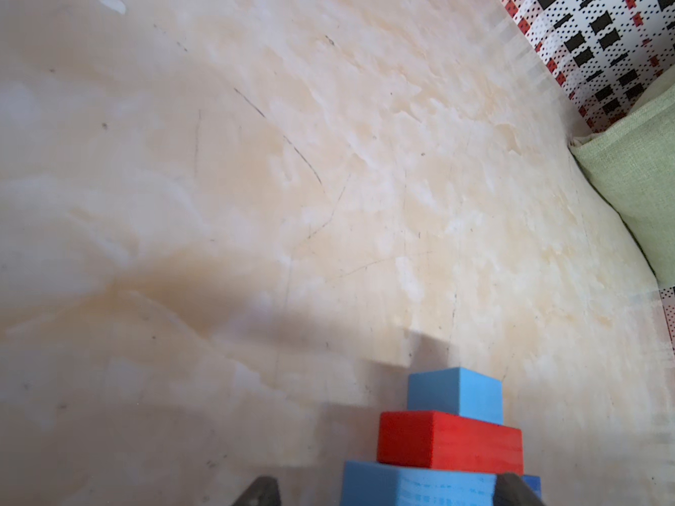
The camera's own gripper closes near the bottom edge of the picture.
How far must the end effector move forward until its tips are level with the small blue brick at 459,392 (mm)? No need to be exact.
51 mm
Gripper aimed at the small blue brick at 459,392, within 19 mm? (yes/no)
No
